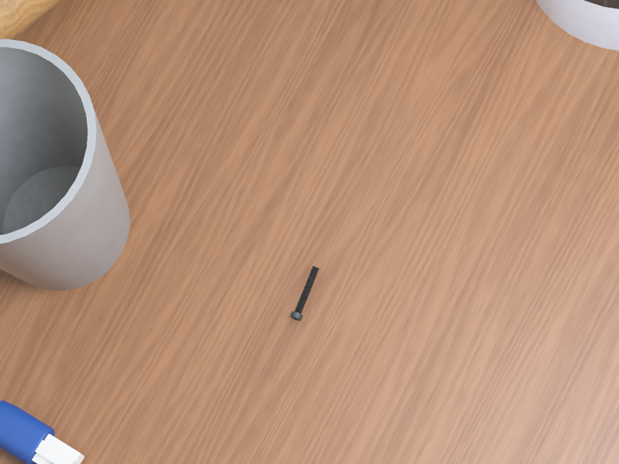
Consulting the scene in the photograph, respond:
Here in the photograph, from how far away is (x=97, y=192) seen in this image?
68.4 centimetres

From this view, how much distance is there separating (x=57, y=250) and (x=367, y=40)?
159 mm

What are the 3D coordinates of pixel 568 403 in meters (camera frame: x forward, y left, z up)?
(0.713, -0.096, -0.063)

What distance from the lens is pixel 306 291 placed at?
2.416ft

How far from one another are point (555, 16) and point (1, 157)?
221 millimetres

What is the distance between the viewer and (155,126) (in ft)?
2.523

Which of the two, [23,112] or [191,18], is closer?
[23,112]

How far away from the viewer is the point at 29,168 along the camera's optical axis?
760mm

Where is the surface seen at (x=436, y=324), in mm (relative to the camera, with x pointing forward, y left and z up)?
(729, -48, -35)

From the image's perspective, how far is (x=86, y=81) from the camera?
30.68 inches

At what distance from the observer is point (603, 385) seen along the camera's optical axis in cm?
71.3

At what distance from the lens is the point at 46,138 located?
74.4 cm

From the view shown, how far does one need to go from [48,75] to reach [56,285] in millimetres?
93

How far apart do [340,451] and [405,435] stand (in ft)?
0.083

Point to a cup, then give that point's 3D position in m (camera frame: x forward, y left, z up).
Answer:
[48, 172], at (0.766, 0.104, 0.024)

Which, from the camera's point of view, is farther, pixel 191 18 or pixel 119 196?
pixel 191 18

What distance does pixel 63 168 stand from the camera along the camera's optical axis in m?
0.765

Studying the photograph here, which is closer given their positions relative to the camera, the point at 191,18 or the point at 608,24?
the point at 608,24
